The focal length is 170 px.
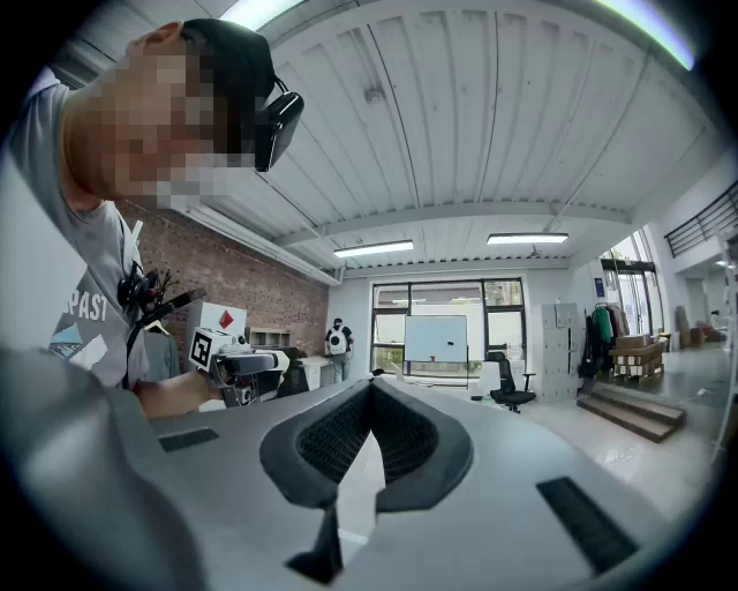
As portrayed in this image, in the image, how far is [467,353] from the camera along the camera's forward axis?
114.32 inches

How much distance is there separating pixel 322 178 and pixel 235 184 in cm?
106.8

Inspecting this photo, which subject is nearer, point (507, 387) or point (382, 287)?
point (507, 387)

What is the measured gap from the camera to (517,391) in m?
2.018

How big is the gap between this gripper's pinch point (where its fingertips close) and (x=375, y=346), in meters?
4.304

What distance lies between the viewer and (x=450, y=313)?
3.754 m

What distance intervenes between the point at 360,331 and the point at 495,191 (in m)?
3.679

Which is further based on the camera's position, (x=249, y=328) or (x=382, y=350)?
(x=382, y=350)

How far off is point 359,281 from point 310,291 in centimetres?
122.7

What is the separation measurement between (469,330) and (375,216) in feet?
10.138

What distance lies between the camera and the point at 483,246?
2.840 m

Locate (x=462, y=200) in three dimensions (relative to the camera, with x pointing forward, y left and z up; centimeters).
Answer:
(182.5, -108.7, 111.4)

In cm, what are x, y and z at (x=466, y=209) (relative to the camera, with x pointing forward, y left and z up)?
(183.0, -112.1, 99.6)

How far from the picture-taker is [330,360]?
11.670 feet

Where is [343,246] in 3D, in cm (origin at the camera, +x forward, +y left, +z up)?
(316.2, 55.5, 86.0)

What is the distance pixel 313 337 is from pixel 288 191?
3.015 m

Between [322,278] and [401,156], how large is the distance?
2.956 metres

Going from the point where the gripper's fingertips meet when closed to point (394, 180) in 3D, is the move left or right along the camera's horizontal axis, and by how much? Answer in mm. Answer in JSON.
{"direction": "right", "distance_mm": 240}

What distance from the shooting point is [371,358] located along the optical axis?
13.384 feet

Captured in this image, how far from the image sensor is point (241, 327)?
1.673 metres

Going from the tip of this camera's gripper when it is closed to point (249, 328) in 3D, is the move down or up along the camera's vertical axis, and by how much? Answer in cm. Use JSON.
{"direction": "down", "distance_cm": 47.1}

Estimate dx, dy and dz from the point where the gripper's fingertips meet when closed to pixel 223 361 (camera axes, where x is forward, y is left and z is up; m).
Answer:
(0.099, 0.220, -0.052)

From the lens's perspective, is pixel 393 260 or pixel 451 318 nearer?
pixel 451 318

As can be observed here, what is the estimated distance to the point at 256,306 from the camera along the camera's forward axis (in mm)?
2480

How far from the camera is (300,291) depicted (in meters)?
3.478
